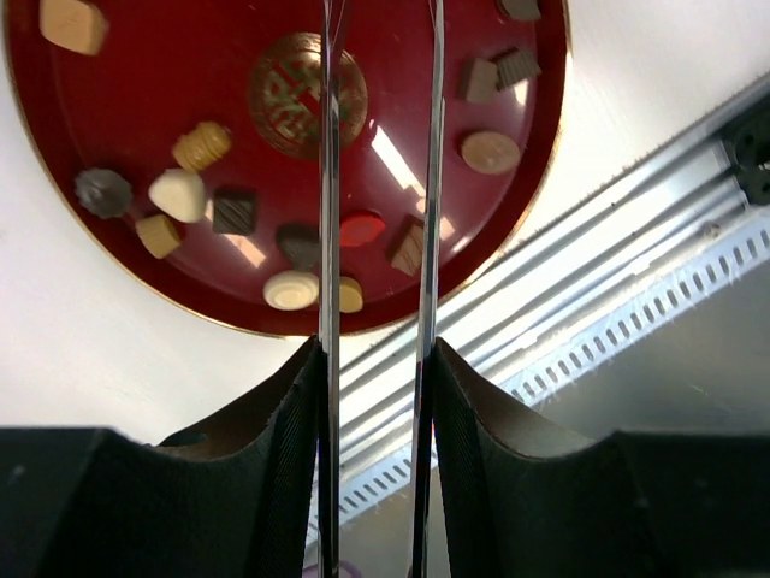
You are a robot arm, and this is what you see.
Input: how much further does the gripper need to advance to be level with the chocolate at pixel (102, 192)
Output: about 0.137 meters
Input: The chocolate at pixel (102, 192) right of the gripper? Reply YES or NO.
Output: NO
